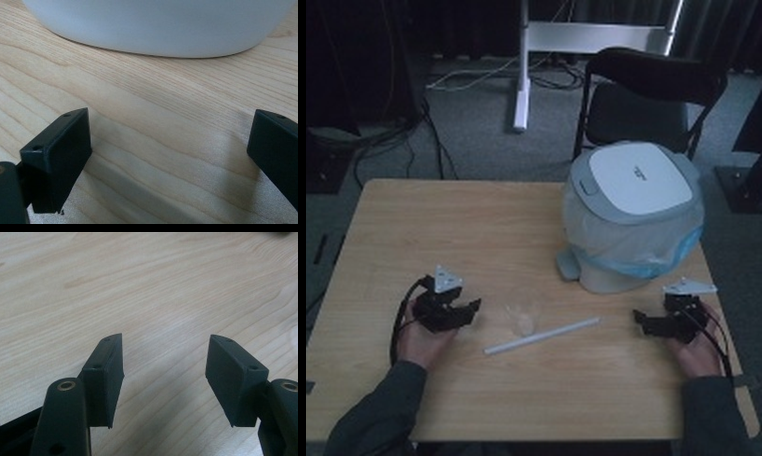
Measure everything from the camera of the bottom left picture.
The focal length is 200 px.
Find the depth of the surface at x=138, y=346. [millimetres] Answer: 136 millimetres.
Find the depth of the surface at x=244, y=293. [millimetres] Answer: 165 millimetres.
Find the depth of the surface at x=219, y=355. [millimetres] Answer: 92 millimetres.
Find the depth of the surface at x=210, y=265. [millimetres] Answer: 181 millimetres.
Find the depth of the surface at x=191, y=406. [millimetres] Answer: 118 millimetres.
